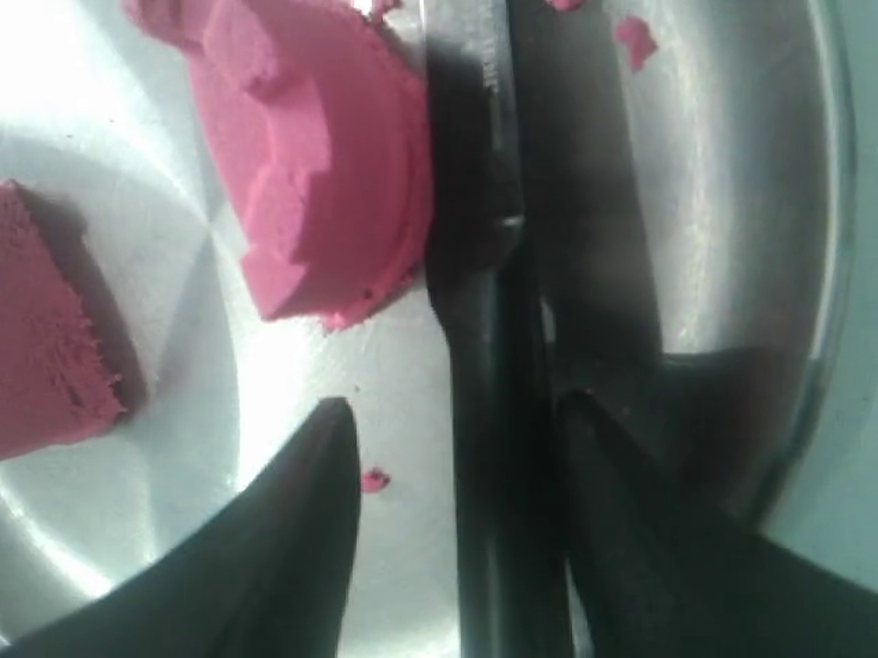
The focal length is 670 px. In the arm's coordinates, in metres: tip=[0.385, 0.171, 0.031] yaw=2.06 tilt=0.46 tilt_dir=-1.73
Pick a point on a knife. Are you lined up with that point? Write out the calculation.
Knife: pixel (473, 204)
Where the gripper would land: (479, 453)
Gap right in the picture ~ 0.004 m
Gap up in the picture ~ 0.050 m
Picture right, in the arm's axes = (cos(yaw), sin(yaw)) = (cos(2.06), sin(2.06)) = (-0.470, 0.883)
Picture up, in the arm's axes = (-sin(yaw), cos(yaw)) = (-0.883, -0.470)
Move = gap right * picture right + gap up * picture up = 0.004 * (-0.470, 0.883) + 0.050 * (-0.883, -0.470) = (-0.046, -0.020) m
New position = tip + move = (0.385, 0.171) + (-0.046, -0.020) = (0.339, 0.151) m
Distance to move = sqrt((-0.046)**2 + (-0.020)**2) = 0.050 m
Lined up (within 0.02 m)? 0.050 >= 0.02, so no
